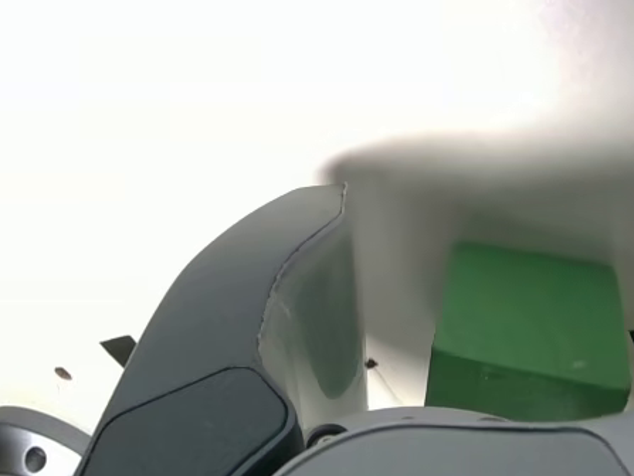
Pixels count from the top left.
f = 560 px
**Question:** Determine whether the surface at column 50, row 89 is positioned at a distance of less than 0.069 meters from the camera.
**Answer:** no

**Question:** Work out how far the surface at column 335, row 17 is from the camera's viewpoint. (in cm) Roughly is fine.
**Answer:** 12 centimeters

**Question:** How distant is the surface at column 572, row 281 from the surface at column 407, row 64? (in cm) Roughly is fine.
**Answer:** 6 centimeters

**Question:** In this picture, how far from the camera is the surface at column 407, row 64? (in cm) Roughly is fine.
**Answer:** 12 centimeters

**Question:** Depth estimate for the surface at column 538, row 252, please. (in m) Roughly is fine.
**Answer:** 0.14 meters

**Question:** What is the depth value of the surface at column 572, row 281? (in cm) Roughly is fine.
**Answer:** 13 centimeters

